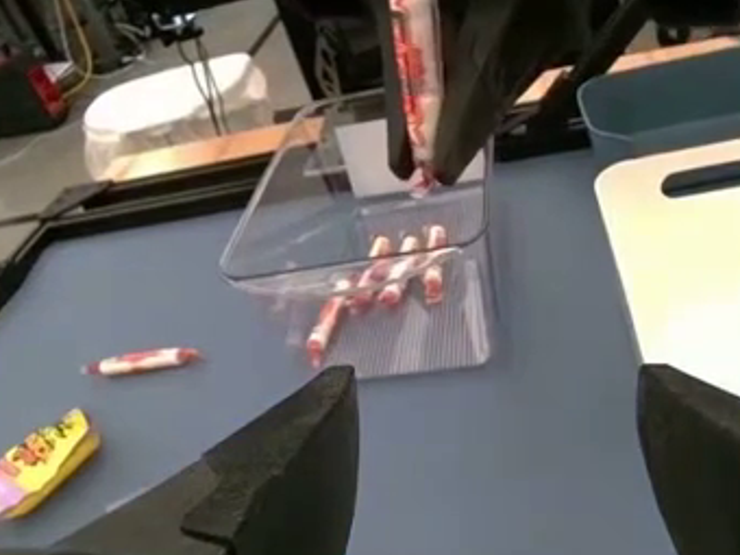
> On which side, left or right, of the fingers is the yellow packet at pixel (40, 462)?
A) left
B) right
A)
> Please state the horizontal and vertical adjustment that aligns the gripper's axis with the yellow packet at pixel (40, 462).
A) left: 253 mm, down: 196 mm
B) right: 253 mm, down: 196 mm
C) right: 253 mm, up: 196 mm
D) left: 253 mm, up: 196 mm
A)
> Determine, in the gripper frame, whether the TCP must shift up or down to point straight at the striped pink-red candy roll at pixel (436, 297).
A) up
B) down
B)
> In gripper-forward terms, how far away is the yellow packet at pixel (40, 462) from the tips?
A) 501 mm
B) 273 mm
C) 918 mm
B)
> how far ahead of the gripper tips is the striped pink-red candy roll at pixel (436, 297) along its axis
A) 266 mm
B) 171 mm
A)
